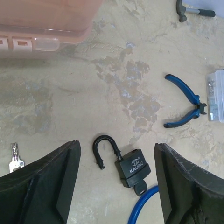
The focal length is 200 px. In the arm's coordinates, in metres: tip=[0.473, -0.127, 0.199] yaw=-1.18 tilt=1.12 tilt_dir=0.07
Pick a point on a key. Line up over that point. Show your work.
Key: pixel (140, 188)
Going straight down, the gripper lands at: (53, 148)
Gap right in the image ≈ 0.155 m
Gap up in the image ≈ -0.070 m
Image right, in the arm's axes = (cos(yaw), sin(yaw)) = (cos(-1.18), sin(-1.18)) = (0.381, -0.925)
Image up, in the arm's axes = (-sin(yaw), cos(yaw)) = (0.925, 0.381)
Move = gap right × image right + gap up × image up = 0.155 × (0.381, -0.925) + (-0.070) × (0.925, 0.381) = (-0.006, -0.170) m
Target = tip + move = (0.473, -0.127) + (-0.006, -0.170) = (0.467, -0.297) m
Distance to move = √((-0.006)² + (-0.170)²) = 0.170 m
Lined up already (within 0.02 m)? 0.170 ≥ 0.02, so no
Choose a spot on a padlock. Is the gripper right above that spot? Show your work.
Padlock: pixel (132, 167)
Going straight down, the gripper lands at: (53, 148)
Gap right in the image ≈ 0.129 m
Gap up in the image ≈ -0.031 m
Image right, in the arm's axes = (cos(yaw), sin(yaw)) = (cos(-1.18), sin(-1.18)) = (0.381, -0.925)
Image up, in the arm's axes = (-sin(yaw), cos(yaw)) = (0.925, 0.381)
Move = gap right × image right + gap up × image up = 0.129 × (0.381, -0.925) + (-0.031) × (0.925, 0.381) = (0.020, -0.131) m
Target = tip + move = (0.473, -0.127) + (0.020, -0.131) = (0.493, -0.258) m
Distance to move = √(0.020² + (-0.131)²) = 0.133 m
Lined up (within 0.02 m)? 0.133 ≥ 0.02, so no
